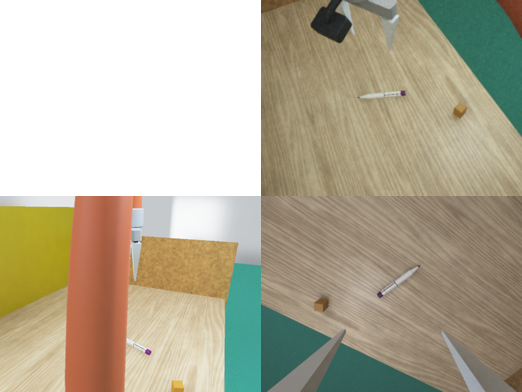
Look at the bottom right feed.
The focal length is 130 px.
- estimated depth of the block at (321, 305) (centimeters): 36.5
- the marker at (397, 282) distance from viewpoint (centimeters): 36.5
- more remote of the surface at (397, 342) and the surface at (286, 372): surface at (286, 372)
- the surface at (383, 280) depth from viewpoint (centimeters): 38.0
- 3D dist the block at (321, 305) to the marker at (397, 282) (centimeters): 22.0
- 3D dist the surface at (370, 308) to the surface at (306, 311) (centimeters): 20.3
- spatial distance the surface at (397, 342) to the surface at (286, 372) (centimeters): 154.6
